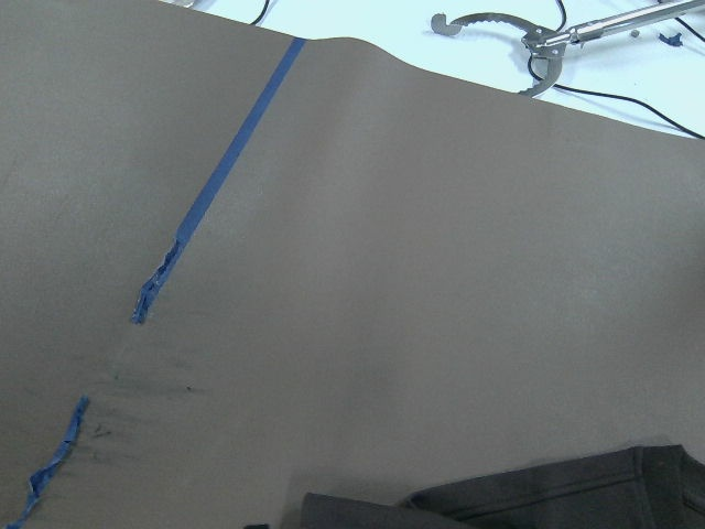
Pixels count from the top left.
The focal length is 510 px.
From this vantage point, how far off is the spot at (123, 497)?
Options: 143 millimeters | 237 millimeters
237 millimeters
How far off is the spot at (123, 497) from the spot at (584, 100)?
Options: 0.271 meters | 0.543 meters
0.543 meters
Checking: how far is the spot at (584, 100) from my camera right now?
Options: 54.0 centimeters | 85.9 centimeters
54.0 centimeters
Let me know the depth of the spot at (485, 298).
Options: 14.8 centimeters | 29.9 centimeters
29.9 centimeters
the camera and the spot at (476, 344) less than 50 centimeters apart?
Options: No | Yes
Yes
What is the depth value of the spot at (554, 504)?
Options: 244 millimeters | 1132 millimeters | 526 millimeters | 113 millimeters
244 millimeters
